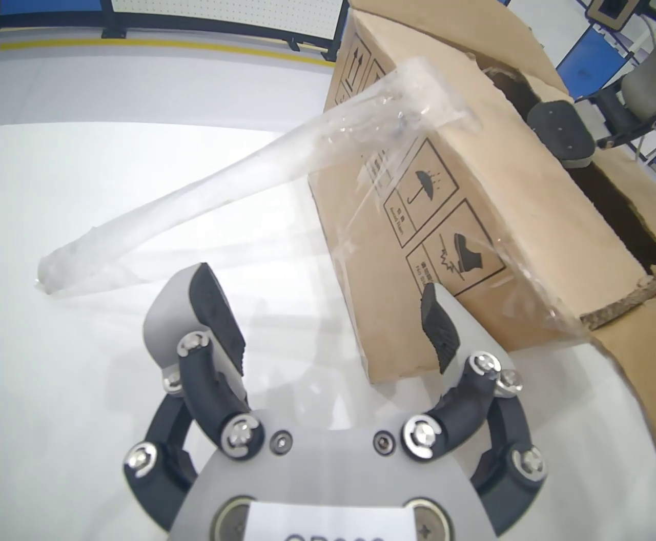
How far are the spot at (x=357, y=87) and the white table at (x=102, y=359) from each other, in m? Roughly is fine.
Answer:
roughly 0.26m
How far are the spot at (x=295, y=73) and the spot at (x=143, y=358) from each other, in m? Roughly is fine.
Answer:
roughly 2.03m
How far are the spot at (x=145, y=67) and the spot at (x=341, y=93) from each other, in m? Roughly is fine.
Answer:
roughly 1.80m
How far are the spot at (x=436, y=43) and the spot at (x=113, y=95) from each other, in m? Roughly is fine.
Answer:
roughly 1.66m
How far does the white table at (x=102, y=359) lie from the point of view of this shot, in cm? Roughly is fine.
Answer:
roughly 16cm
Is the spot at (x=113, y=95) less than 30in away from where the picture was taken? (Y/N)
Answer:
N
